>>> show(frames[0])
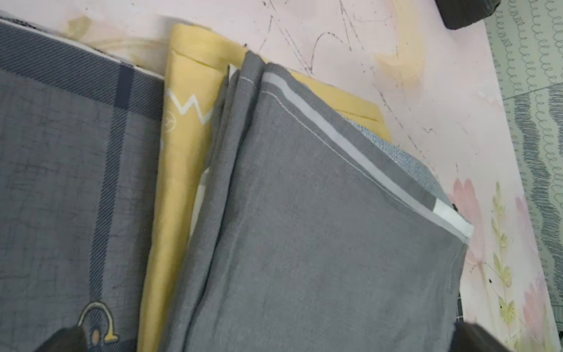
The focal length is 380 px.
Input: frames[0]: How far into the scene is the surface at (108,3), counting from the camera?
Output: I'd say 8.2 in.
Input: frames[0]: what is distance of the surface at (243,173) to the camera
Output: I'd say 8.2 in.
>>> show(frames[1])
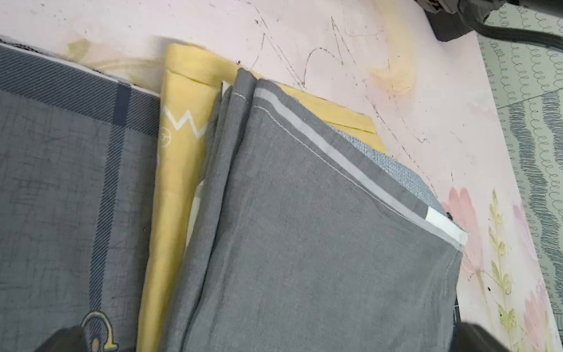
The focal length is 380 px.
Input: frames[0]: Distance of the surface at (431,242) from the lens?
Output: That's 12.6 in.
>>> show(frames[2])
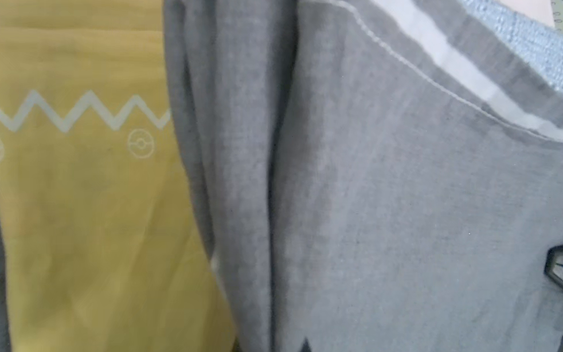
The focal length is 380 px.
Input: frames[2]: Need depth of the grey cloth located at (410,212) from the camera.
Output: 5.0 in.
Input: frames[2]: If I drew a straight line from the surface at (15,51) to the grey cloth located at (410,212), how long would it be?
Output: That's roughly 5.4 in.
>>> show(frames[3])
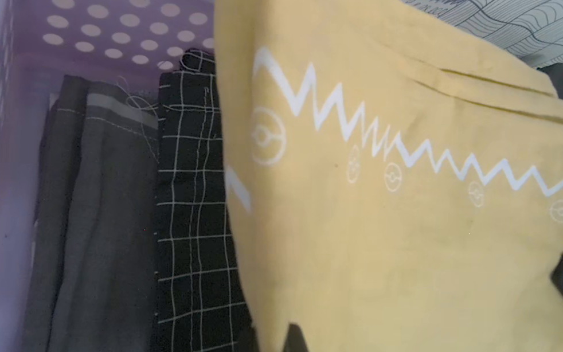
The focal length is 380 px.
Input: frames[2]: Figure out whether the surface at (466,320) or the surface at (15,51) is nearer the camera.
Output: The surface at (15,51) is closest.
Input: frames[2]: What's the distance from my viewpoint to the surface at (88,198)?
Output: The surface at (88,198) sits about 5.4 in away.
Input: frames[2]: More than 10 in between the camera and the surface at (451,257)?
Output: No.
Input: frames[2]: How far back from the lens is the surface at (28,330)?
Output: 5.0 in from the camera.
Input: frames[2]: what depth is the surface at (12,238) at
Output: About 4.8 in from the camera.
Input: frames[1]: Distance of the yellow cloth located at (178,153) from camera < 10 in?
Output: Yes.
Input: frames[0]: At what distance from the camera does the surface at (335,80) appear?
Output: It's 13.4 in away.
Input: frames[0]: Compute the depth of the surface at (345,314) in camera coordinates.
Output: 9.9 in, roughly.
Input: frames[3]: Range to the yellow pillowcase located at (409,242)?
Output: 6.5 in.
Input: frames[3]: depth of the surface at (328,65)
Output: Around 4.2 in.
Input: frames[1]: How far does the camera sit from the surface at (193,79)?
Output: The camera is 9.1 in from the surface at (193,79).
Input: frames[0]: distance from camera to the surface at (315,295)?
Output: Close to 9.3 in.
